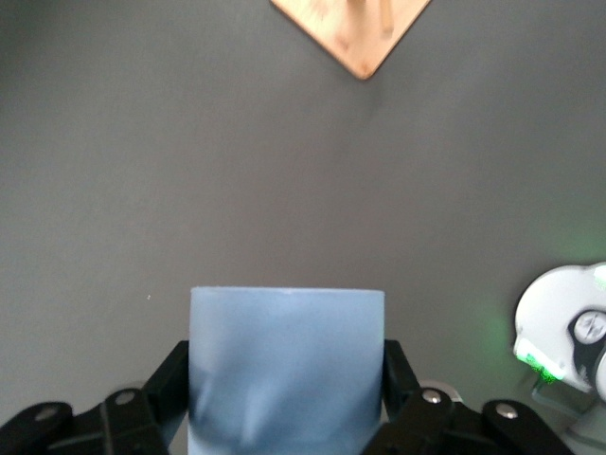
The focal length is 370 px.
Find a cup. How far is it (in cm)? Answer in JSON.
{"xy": [287, 360], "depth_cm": 12.0}
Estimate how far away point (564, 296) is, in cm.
49.6
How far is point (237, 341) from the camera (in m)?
0.123
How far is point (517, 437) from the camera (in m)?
0.090
